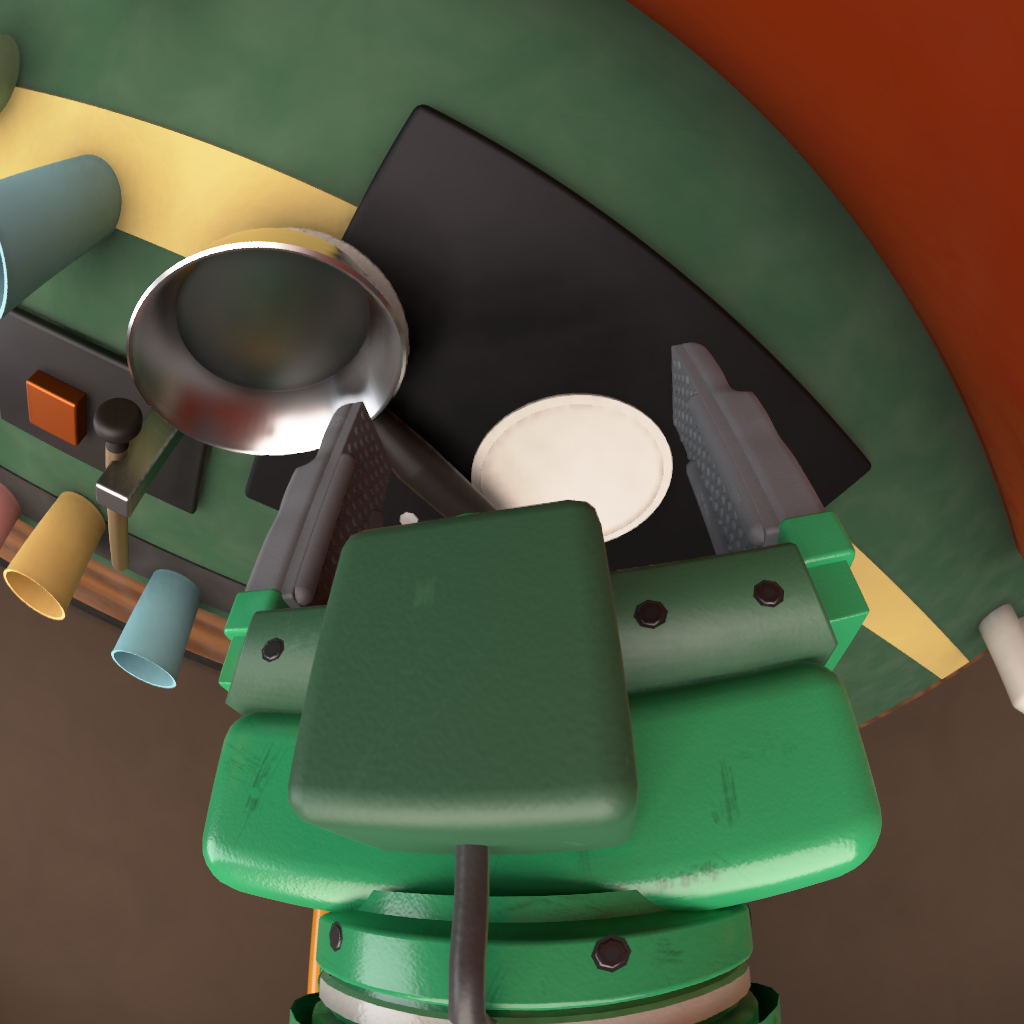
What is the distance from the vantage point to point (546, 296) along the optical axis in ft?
0.659

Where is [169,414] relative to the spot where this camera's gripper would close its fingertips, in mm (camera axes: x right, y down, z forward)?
(-148, -9, 23)

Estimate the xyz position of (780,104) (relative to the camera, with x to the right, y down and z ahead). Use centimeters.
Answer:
(9.6, -14.5, 12.1)

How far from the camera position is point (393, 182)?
16.4cm

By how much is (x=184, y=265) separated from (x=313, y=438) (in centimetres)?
10.6

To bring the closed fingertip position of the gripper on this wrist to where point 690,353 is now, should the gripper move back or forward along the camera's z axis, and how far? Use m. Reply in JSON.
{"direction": "back", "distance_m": 0.023}

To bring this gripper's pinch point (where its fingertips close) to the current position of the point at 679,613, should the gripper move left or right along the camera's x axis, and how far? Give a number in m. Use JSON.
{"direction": "right", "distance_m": 0.021}

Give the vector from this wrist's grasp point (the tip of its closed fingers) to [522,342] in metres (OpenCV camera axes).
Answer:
(0.002, -0.043, 0.062)

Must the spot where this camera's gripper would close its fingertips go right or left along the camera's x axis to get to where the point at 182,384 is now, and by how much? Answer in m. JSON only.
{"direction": "left", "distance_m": 0.146}

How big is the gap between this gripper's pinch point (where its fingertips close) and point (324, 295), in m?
0.098

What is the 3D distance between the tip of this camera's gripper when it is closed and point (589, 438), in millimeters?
105

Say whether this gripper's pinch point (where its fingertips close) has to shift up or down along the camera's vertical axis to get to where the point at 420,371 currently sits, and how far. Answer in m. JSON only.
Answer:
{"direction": "up", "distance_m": 0.033}

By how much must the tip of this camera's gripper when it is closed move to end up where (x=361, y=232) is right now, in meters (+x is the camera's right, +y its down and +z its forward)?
(-0.064, -0.081, 0.023)

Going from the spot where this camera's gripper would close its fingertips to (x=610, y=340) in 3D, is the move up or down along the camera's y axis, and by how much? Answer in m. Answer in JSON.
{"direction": "up", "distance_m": 0.044}

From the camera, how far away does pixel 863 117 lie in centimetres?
8.5

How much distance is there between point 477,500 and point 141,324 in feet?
0.583

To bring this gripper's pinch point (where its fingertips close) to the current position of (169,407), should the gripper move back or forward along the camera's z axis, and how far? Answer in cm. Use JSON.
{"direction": "forward", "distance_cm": 2.3}

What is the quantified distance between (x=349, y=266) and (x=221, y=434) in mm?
107

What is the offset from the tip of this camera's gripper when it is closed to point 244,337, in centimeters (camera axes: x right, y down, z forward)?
(-11.7, -4.2, 3.2)

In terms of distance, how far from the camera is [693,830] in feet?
0.151
